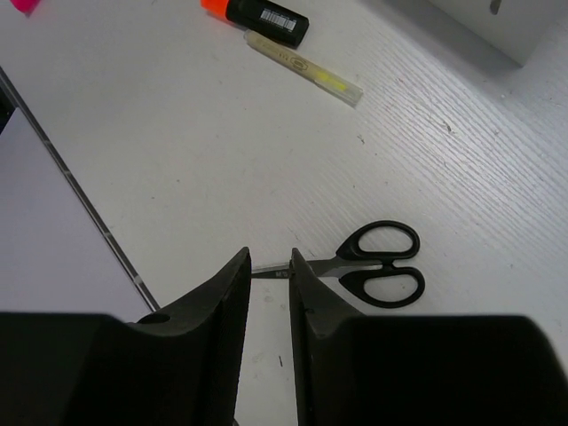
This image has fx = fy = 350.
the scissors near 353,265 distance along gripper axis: 5.9 cm
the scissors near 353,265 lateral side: Right
